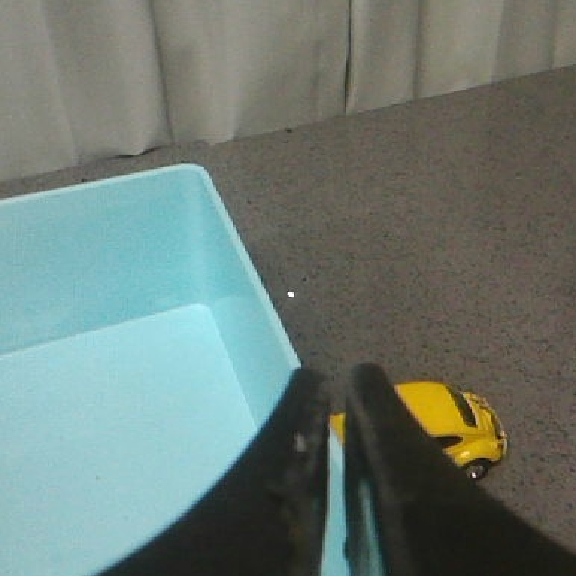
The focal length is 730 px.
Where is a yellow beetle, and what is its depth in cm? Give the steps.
Pixel: (458, 420)
Opposite edges: (424, 380), (496, 462)
Size in the image = √((496 - 424)² + (462 - 380)²) = 109 px
Physical size ≈ 5.4 cm
Distance = focal length × physical size / size in the image = 730 × 5.4 / 109 = 36.2 cm
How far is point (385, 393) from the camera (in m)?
0.104
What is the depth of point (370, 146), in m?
0.652
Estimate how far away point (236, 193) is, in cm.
59.3
